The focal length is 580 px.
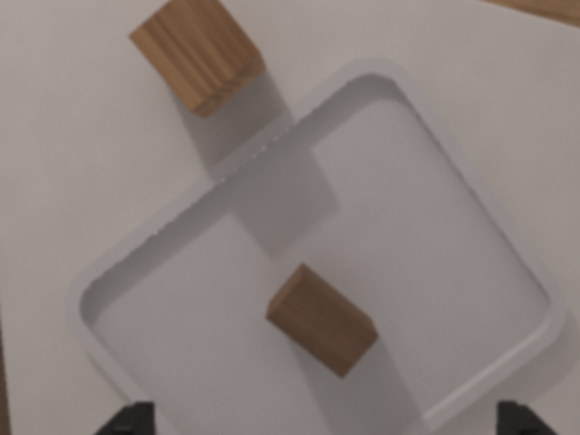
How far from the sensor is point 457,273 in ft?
0.994

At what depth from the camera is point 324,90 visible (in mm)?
290

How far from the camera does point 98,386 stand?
31.7 centimetres

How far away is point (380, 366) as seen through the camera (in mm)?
308

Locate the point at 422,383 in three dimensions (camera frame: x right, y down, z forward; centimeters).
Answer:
(7.3, 9.1, 30.9)

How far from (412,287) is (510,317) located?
0.187 ft

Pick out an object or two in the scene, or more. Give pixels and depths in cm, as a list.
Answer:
- block (321, 321): 27.0 cm

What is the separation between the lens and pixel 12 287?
0.313 meters

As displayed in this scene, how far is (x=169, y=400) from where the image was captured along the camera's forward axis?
1.027ft

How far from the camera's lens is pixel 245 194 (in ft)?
0.994

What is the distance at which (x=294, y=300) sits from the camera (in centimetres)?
27.0

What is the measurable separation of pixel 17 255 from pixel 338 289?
168mm

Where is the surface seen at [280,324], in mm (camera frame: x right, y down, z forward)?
(-4, 51, 271)
